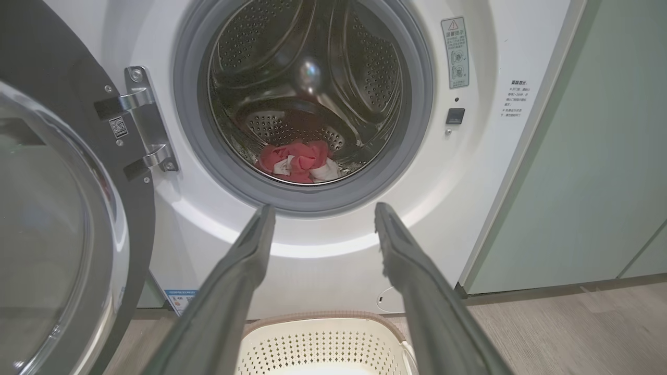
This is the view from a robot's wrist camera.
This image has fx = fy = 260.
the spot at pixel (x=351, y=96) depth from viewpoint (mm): 640
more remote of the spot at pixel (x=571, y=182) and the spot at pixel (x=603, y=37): spot at pixel (x=571, y=182)
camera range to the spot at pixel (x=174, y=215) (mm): 395
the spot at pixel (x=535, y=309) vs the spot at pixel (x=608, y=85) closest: spot at pixel (x=608, y=85)
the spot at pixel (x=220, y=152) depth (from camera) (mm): 373
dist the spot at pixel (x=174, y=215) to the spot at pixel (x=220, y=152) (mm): 128
